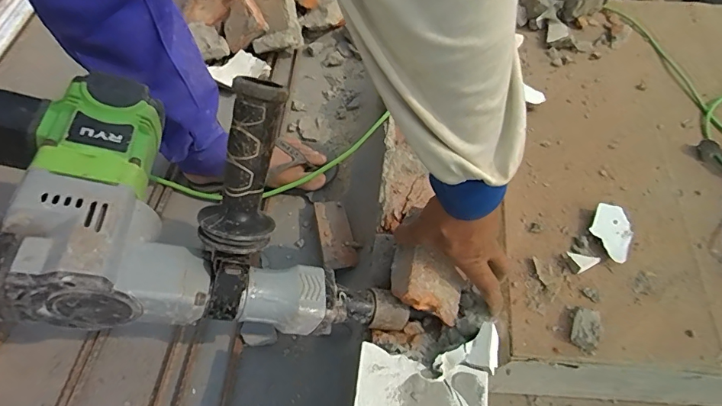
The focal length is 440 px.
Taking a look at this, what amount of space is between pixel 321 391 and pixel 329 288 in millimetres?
226

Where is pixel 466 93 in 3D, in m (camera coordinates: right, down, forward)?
(0.066, -0.068, 0.273)

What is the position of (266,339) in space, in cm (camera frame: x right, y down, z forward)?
(-13.1, 18.9, 61.0)

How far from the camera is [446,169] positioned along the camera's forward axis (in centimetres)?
32.7

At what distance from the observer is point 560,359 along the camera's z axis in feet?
2.322

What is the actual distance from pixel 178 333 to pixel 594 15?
1.167 metres

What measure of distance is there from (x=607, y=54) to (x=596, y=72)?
6.5 centimetres

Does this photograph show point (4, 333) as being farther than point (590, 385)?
No

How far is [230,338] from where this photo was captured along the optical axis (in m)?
0.627

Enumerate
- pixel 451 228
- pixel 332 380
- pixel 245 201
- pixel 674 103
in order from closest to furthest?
pixel 245 201
pixel 451 228
pixel 332 380
pixel 674 103

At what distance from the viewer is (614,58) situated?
103.3 cm

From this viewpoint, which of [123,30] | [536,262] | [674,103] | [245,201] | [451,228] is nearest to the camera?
[245,201]

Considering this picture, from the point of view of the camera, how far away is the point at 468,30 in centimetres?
23.2

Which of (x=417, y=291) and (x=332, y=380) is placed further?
(x=332, y=380)

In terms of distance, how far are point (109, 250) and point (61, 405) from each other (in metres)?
0.372

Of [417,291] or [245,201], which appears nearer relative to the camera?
[245,201]

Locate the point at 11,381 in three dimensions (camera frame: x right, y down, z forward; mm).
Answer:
(-465, 237, 585)

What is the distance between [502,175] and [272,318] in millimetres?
239

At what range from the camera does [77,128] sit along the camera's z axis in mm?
395

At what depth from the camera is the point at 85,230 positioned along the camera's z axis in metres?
0.343

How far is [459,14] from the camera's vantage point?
22.5 centimetres

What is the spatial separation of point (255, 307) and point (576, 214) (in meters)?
0.671

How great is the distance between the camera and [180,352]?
0.610 meters
